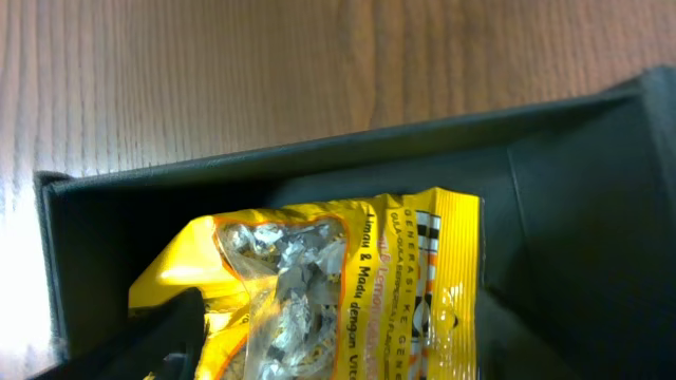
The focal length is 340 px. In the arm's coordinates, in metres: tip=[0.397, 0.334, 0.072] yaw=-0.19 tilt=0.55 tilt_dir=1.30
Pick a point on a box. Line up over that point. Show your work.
Box: pixel (566, 163)
Spot straight below the gripper: (330, 292)
Error right in the image ≈ 0.096 m
Error up in the image ≈ 0.050 m
Image right, in the arm's axes = (cos(yaw), sin(yaw)) = (cos(-0.19), sin(-0.19)) = (0.982, -0.189)
Image up, in the arm's axes = (-sin(yaw), cos(yaw)) = (0.189, 0.982)
Move = error right × image right + error up × image up = 0.096 × (0.982, -0.189) + 0.050 × (0.189, 0.982) = (0.104, 0.031) m
New position = tip + move = (0.397, 0.334) + (0.104, 0.031) = (0.501, 0.365) m
Length of the move = √(0.104² + 0.031²) = 0.109 m
Already lined up (within 0.02 m)? 0.109 ≥ 0.02, so no
